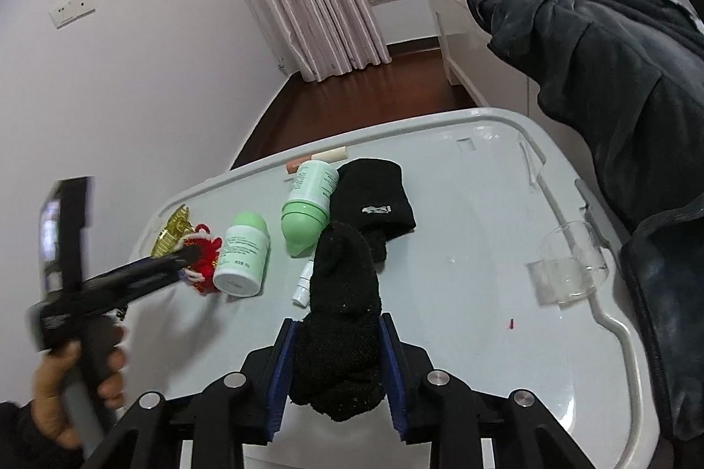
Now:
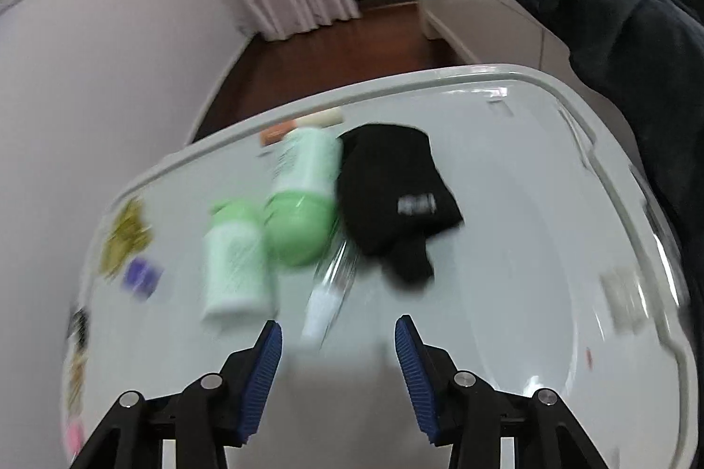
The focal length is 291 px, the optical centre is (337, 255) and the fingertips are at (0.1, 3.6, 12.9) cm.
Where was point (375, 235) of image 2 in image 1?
[344, 229]
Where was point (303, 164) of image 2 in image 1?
[306, 183]
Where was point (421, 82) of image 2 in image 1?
[415, 125]
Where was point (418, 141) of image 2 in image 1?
[392, 170]
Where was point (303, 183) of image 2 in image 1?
[304, 197]
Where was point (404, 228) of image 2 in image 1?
[365, 226]
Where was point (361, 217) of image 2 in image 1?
[337, 218]
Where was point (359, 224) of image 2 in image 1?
[334, 224]
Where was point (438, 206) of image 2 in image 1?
[393, 213]
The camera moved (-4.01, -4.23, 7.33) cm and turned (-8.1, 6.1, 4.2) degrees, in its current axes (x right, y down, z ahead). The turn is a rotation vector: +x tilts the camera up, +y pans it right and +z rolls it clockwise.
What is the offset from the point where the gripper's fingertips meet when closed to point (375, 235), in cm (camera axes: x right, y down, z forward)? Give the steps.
Same point in image 1: (344, 229)
Lens distortion: small
Corrected for the turn = (344, 229) rotated by (8.1, -6.1, -4.2) degrees = (309, 187)
Disparity in x = 309 - 375 = -66 px
Pixels from centre = 309 - 337 = -28 px
Depth = (focal length * move right - pixels from centre * move ahead) / disparity = (291 * (-4.01) - (-28) * 7.33) / (-66) = (-1166.91 - (-205.24)) / (-66) = -961.67 / (-66) = 14.6 cm
Right of the camera = (x - centre x) * depth / focal length = (375 - 337) * 14.6 / 291 = 1.9 cm
Down from the camera = (y - centre y) * depth / focal length = (235 - 255) * 14.6 / 291 = -1.0 cm
Offset = (right, down, depth) - fingertips = (1.9, -1.0, 14.6) - (0.1, 3.6, 12.9) = (1.8, -4.6, 1.7) cm
Would the fingertips close on that exact spot? no
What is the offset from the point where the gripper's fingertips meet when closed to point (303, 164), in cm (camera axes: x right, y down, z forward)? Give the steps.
Same point in image 1: (306, 183)
Lens distortion: small
Corrected for the turn = (306, 183) rotated by (8.1, -6.1, -4.2) degrees = (265, 139)
Disparity in x = 265 - 303 = -38 px
Pixels from centre = 265 - 337 = -72 px
Depth = (focal length * move right - pixels from centre * move ahead) / disparity = (291 * (-4.01) - (-72) * 7.33) / (-38) = (-1166.91 - (-527.76)) / (-38) = -639.15 / (-38) = 16.8 cm
Right of the camera ≈ -2.1 cm
Down from the camera ≈ -5.5 cm
Offset = (right, down, depth) - fingertips = (-2.1, -5.5, 16.8) - (0.1, 3.6, 12.9) = (-2.2, -9.1, 3.9) cm
Would the fingertips close on that exact spot? no
